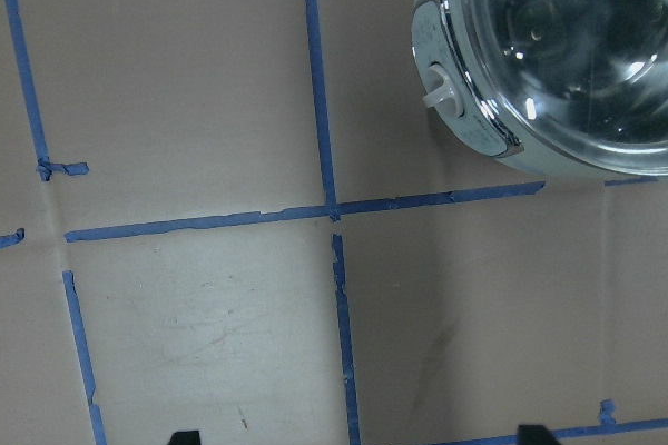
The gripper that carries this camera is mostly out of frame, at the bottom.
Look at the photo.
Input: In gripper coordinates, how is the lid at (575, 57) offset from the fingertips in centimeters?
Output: Right by 17.5 centimetres / up by 17.8 centimetres / forward by 22.9 centimetres
